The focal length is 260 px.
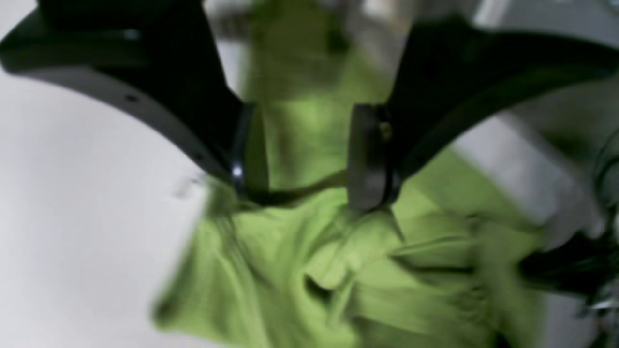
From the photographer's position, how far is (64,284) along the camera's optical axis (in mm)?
108

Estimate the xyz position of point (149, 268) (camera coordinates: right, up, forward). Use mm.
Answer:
(-75, -44, 123)

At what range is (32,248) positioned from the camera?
103mm

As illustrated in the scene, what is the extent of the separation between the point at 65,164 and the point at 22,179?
0.052 feet

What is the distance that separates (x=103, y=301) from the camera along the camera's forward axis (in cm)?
11.5

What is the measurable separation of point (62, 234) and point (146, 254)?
0.033m

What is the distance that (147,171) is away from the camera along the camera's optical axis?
12.7 centimetres

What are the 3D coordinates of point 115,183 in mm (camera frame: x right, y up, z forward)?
(-89, -4, 120)

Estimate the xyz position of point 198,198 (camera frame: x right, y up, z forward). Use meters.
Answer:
(-0.057, -0.013, 0.134)

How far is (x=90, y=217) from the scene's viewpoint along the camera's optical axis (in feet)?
0.375

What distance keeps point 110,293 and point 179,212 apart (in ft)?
0.141

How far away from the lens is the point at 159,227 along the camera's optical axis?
126mm

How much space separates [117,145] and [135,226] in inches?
1.53

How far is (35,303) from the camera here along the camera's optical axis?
0.335 ft

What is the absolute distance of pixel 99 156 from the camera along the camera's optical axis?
0.118 m

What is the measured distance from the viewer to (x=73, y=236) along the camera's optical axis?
111 mm
